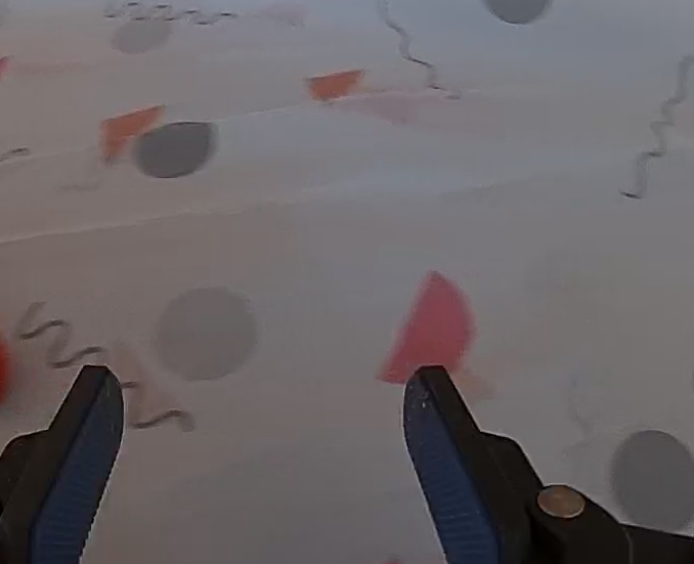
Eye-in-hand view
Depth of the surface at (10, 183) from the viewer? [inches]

8.4in

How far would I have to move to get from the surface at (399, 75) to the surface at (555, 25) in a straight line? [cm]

7.1cm

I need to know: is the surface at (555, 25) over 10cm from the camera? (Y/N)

Y

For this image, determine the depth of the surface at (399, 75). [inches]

9.8in

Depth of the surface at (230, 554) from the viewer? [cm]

14.5cm

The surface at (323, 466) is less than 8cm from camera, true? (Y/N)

N

